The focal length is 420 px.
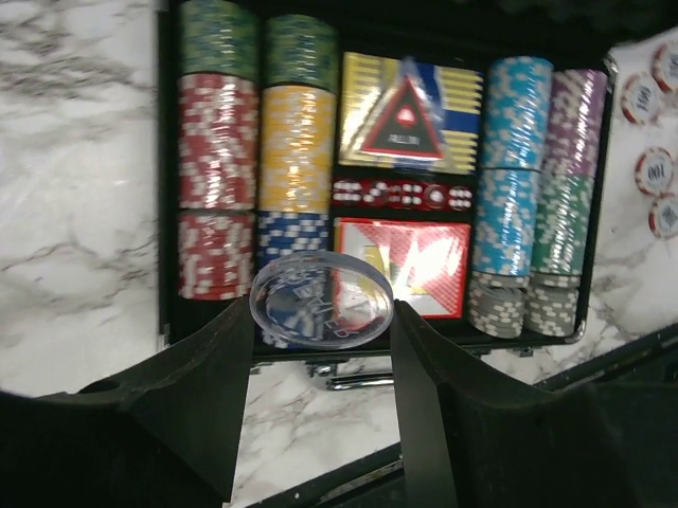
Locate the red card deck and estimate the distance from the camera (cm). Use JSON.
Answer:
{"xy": [408, 259], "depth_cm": 26.8}

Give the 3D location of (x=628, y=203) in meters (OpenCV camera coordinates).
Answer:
(0.243, -0.047, 0.348)

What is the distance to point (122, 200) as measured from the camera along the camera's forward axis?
0.24 metres

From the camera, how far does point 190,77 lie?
20.7 centimetres

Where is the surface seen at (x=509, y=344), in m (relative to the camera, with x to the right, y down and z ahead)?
(0.116, 0.060, 0.288)

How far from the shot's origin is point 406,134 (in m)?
0.25

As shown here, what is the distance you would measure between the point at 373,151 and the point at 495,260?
0.353 feet

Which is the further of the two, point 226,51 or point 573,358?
point 573,358

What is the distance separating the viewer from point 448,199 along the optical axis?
0.899 ft

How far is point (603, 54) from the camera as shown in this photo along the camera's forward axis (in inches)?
10.86

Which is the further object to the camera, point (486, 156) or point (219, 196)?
point (486, 156)

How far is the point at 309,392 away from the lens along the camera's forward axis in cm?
29.5

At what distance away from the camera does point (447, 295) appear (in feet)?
0.92

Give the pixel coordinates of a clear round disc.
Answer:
(321, 302)

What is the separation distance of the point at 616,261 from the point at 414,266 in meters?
0.21

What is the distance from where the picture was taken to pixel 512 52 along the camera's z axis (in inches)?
10.09

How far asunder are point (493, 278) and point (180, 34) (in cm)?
23.1

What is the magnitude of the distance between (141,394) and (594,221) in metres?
0.32

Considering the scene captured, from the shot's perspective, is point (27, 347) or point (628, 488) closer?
point (628, 488)
